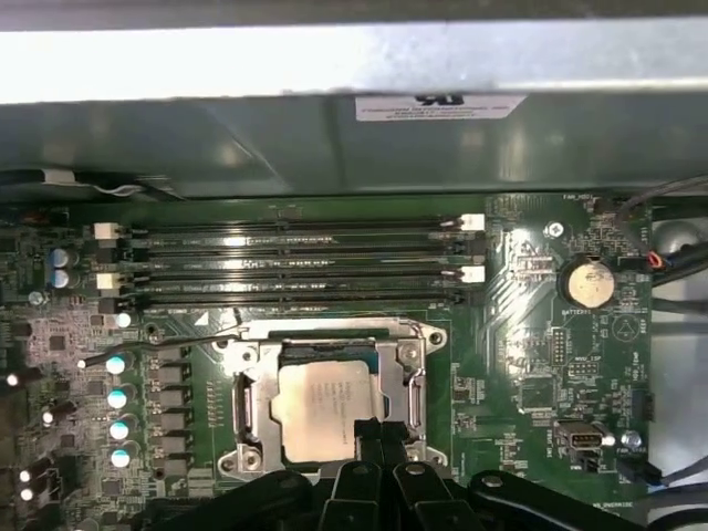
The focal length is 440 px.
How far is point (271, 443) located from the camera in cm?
19.0

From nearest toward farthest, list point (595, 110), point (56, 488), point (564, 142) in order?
point (595, 110), point (564, 142), point (56, 488)

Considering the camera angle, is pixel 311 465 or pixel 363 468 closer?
pixel 363 468

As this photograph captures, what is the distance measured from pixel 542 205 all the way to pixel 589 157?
6.5 cm

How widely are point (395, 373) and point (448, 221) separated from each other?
0.228 feet

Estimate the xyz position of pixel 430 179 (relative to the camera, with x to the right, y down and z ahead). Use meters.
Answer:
(0.029, -0.034, 0.164)

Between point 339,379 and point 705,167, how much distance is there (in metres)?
0.15

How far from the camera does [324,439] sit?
0.623 feet

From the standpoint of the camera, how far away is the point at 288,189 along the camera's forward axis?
179 mm

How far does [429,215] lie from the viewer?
192 millimetres

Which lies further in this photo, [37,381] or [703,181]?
[37,381]

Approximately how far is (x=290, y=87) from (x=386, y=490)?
0.10 meters

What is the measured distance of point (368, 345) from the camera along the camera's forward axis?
0.19 m

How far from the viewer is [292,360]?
0.629 feet

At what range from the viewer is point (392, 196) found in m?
0.19

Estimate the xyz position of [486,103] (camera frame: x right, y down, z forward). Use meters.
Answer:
(0.025, -0.031, 0.081)

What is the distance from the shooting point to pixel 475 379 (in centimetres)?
19.7
